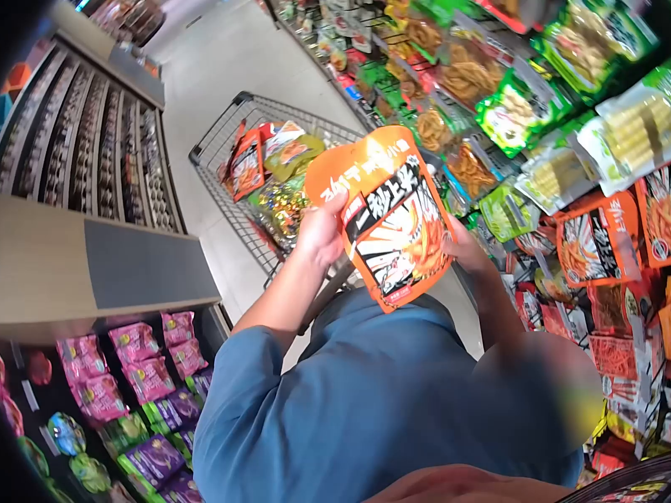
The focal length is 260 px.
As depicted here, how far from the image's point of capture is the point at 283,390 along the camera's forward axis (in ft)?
0.782

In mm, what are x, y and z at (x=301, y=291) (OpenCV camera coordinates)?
(-48, 56, 359)

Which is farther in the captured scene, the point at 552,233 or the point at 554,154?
the point at 552,233

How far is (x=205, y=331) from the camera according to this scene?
65.83 inches

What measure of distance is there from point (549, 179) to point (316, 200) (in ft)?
1.912

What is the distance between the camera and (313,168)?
360 mm

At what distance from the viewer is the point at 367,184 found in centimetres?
37.3

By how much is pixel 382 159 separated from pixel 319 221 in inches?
5.35

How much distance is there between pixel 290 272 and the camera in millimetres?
357

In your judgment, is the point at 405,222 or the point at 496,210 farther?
the point at 496,210

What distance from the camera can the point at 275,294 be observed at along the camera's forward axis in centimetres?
36.5

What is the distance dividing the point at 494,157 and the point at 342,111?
52.97 inches

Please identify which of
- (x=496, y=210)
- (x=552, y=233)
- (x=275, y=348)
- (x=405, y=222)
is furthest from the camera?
(x=496, y=210)

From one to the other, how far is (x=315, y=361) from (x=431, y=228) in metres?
0.267

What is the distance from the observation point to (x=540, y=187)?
0.509 meters

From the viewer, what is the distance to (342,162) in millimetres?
378

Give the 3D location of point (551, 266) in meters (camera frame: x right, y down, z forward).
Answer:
(0.835, 0.061, 0.747)

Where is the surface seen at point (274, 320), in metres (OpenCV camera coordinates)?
(-0.089, 0.099, 0.359)

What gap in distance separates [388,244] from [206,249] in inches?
76.26

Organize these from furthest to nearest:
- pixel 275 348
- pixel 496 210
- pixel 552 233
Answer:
pixel 496 210
pixel 552 233
pixel 275 348

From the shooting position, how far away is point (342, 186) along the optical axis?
0.383m

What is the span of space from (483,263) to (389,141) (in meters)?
0.272
